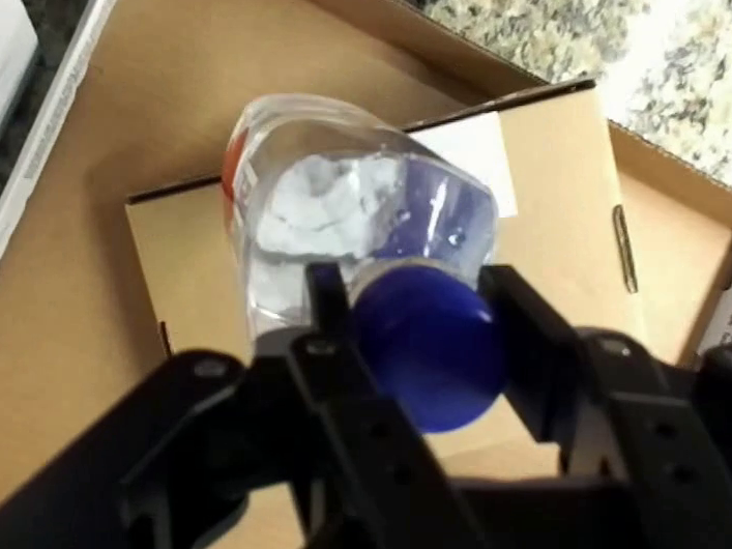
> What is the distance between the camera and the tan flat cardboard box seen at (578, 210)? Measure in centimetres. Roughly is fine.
38 centimetres
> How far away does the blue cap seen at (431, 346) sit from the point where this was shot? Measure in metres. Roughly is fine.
0.15 metres
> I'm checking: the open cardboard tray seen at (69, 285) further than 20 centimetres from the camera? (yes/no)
yes
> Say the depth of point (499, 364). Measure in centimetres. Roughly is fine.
16 centimetres
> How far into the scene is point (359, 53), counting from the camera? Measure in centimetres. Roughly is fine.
40 centimetres
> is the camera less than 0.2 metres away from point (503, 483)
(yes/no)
yes
